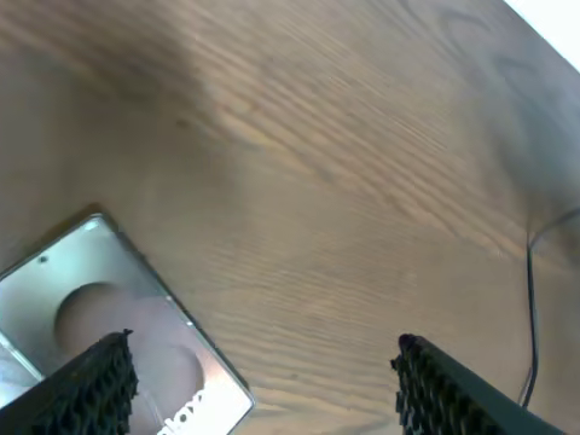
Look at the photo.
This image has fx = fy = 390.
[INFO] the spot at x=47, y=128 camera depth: 22.6 cm
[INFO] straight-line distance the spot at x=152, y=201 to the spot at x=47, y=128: 7.4 cm
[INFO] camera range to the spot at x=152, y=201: 25.4 cm
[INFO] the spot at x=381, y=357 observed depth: 34.2 cm
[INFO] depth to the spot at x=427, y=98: 42.4 cm
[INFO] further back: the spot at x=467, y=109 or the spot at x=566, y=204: the spot at x=566, y=204
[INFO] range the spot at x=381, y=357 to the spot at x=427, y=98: 27.0 cm
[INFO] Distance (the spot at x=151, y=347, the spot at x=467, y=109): 42.0 cm
